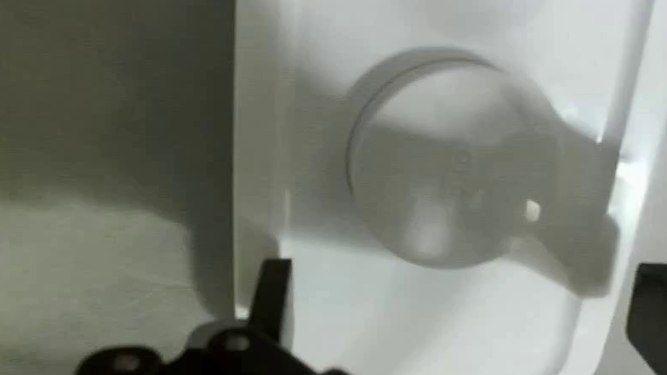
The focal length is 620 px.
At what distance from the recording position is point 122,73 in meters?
0.174

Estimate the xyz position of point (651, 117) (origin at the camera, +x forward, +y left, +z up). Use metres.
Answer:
(0.175, -0.090, 0.020)

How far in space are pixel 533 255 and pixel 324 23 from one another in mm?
93

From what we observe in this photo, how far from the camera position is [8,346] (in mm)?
203

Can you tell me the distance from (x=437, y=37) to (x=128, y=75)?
0.278 feet

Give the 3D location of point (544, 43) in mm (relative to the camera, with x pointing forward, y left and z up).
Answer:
(171, -58, 39)

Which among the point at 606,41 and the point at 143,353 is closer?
the point at 143,353

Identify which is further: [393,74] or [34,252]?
[34,252]

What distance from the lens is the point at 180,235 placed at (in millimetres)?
193

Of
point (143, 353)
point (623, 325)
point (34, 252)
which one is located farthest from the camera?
point (623, 325)

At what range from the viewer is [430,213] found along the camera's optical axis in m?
0.161

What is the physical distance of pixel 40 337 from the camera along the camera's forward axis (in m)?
0.203

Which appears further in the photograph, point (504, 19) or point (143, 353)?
point (504, 19)

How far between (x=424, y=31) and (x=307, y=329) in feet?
0.310

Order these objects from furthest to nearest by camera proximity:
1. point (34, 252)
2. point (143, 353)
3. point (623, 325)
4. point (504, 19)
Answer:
1. point (623, 325)
2. point (34, 252)
3. point (504, 19)
4. point (143, 353)

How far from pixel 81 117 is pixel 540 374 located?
0.163 m

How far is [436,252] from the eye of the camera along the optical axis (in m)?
0.165

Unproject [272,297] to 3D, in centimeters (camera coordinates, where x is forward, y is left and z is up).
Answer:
(13.2, 1.3, -2.3)

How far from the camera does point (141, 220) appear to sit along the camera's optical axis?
0.190m

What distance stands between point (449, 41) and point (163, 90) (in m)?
0.080

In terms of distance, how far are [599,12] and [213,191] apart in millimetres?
120

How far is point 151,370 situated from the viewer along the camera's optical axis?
0.104 meters

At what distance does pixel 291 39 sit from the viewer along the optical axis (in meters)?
0.163
